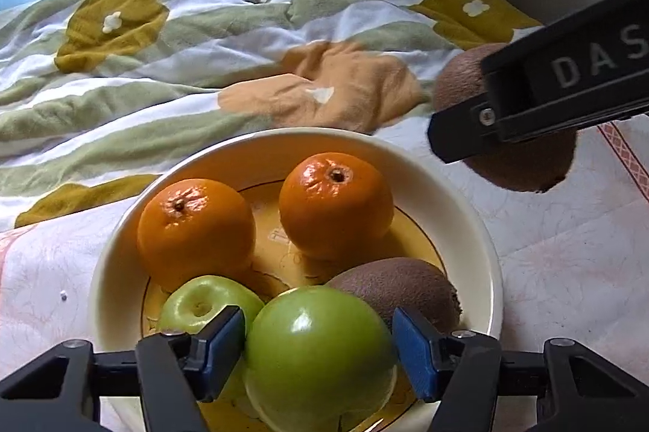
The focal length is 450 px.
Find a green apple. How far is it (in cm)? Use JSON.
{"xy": [321, 357], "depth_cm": 12.0}
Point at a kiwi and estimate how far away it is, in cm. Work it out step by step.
Position in the image: (388, 284)
Edge pixels: (327, 284), (457, 298)
Apparent size = sqrt((457 - 327)^2 + (298 - 284)^2) = 131 px
Actual size ≈ 5.9 cm
Depth = focal length * actual size / apparent size = 450 * 5.9 / 131 = 20.3 cm
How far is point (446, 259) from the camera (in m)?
0.23
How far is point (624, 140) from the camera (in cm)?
29.2
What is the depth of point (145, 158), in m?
0.58
